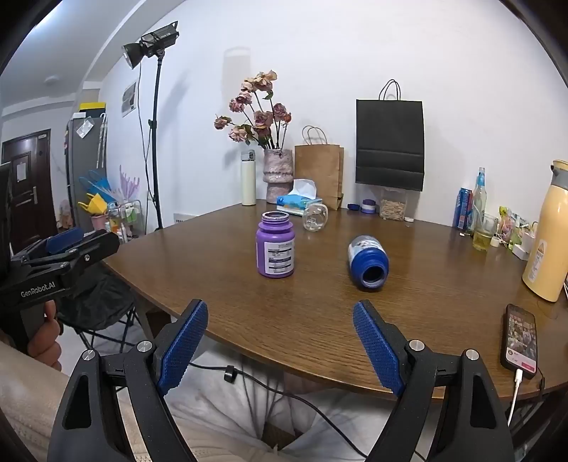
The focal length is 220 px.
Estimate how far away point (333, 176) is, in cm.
82.3
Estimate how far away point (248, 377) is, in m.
0.308
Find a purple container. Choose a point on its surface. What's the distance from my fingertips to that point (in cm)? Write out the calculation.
Where the fingertips would meet: at (282, 301), depth ≈ 12.9 cm
Purple container: at (275, 235), depth ≈ 32.9 cm
Forward = object depth − fingertip depth = 32.9 − 12.9 = 20.0 cm
Right of the fingertips ≈ -0.9 cm
Down from the fingertips ≈ -4.6 cm
Distance = √(forward² + right² + down²) = √(20.0² + (-0.9)² + (-4.6)²) = 20.5 cm
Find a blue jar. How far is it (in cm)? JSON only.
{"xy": [367, 255], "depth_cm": 29.9}
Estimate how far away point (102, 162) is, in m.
1.894
